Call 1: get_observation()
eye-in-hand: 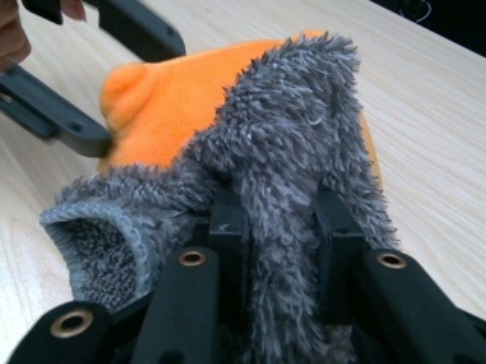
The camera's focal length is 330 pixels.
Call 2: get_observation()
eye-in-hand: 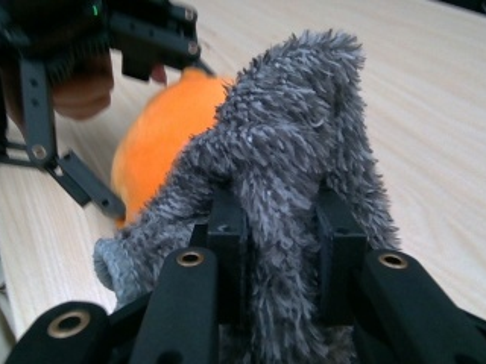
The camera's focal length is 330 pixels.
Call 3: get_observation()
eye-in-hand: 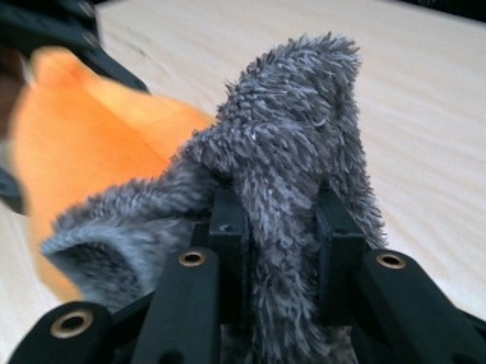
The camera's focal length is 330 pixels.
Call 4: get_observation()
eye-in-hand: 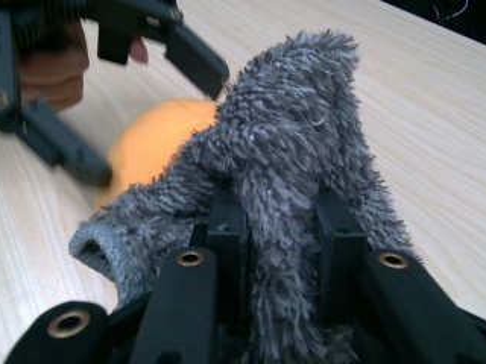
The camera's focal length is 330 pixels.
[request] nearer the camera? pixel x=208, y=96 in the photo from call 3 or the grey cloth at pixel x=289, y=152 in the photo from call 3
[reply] The grey cloth at pixel x=289, y=152 in the photo from call 3.
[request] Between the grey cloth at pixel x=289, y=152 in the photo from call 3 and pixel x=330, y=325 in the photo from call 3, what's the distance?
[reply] 42mm.
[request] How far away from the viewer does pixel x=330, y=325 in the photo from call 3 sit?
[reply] 77mm.
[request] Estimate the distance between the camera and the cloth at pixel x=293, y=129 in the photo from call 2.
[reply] 82mm.
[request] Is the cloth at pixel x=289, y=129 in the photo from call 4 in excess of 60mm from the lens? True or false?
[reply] True.
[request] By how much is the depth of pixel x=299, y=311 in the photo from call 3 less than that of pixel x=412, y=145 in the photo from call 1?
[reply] 211mm.
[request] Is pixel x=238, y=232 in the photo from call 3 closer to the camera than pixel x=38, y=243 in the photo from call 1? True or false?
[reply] True.
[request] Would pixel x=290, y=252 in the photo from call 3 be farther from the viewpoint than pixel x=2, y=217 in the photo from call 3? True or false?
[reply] False.
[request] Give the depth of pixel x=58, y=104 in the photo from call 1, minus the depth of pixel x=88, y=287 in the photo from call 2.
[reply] -88mm.
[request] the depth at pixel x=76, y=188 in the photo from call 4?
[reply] 245mm.
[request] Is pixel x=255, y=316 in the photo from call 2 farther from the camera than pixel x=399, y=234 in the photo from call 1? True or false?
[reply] False.
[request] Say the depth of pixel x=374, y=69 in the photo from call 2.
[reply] 361mm.
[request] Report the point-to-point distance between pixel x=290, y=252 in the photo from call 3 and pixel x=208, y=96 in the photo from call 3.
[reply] 286mm.
